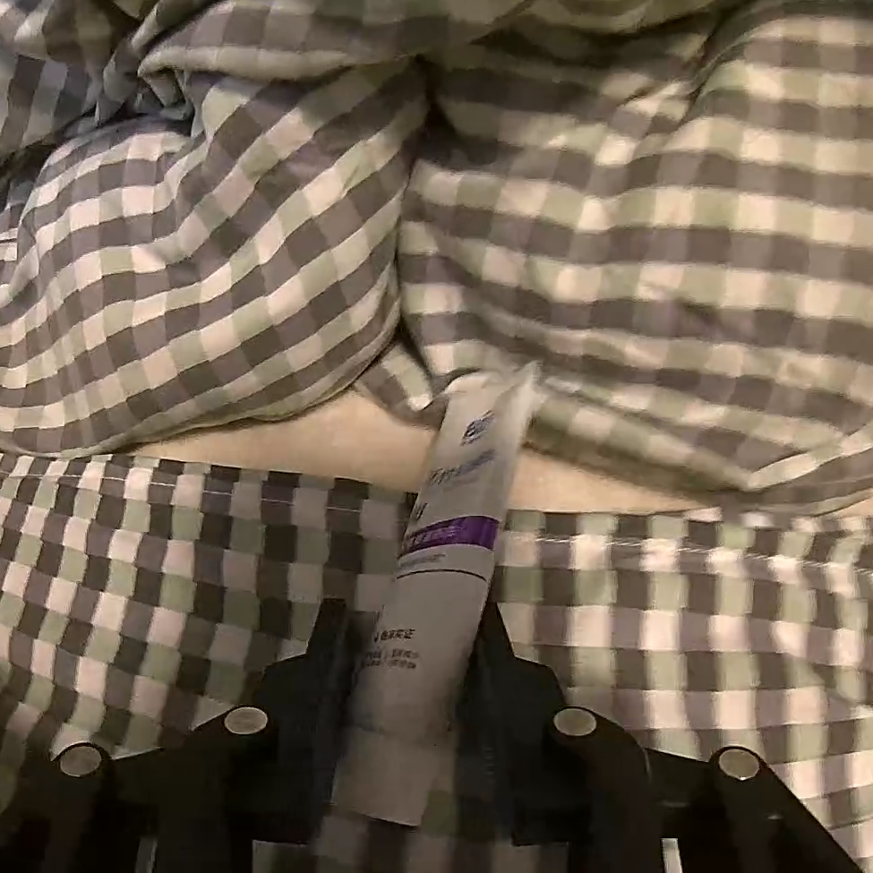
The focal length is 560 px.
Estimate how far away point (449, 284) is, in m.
0.144
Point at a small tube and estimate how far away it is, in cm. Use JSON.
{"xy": [411, 666], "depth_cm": 10.6}
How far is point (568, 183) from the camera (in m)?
0.114
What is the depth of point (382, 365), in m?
0.176
